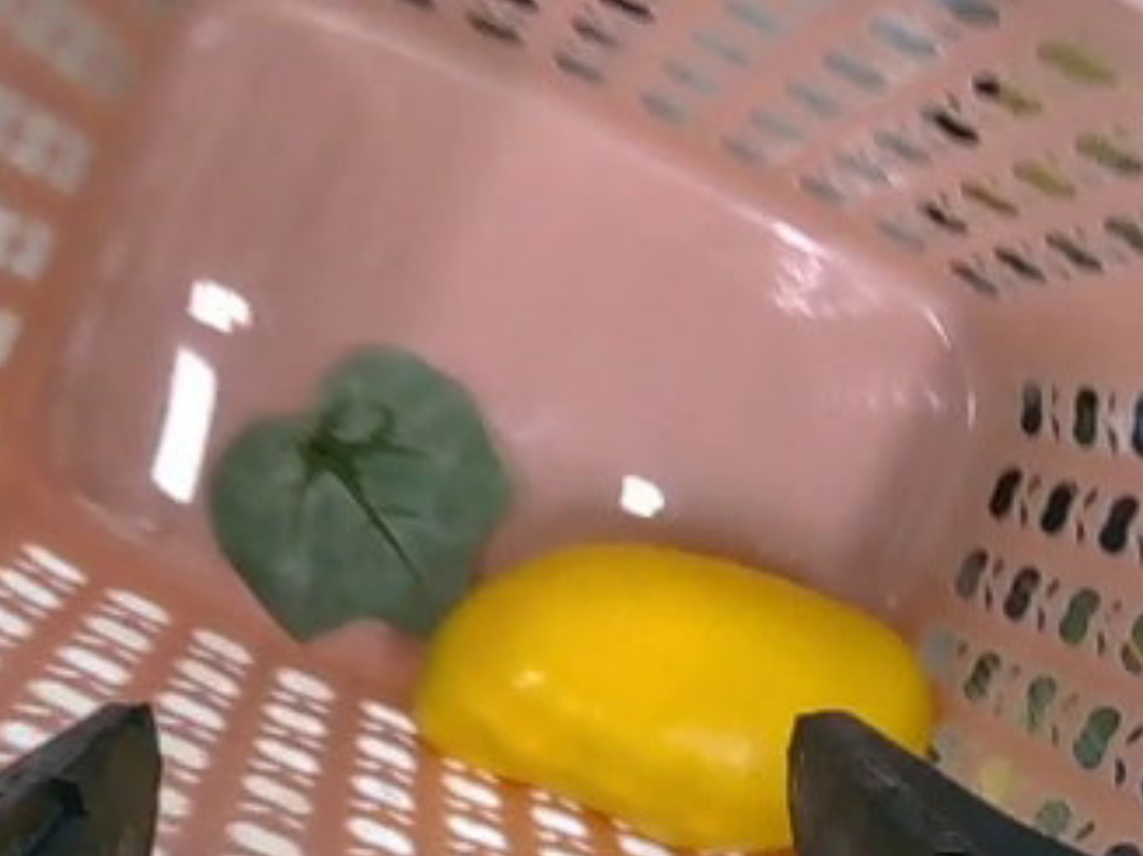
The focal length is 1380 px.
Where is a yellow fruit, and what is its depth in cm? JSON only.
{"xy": [630, 679], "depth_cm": 31.1}
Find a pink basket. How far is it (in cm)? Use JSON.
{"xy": [8, 68], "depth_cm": 26.0}
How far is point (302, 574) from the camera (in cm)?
35.2
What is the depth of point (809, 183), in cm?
33.2
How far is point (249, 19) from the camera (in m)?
0.335
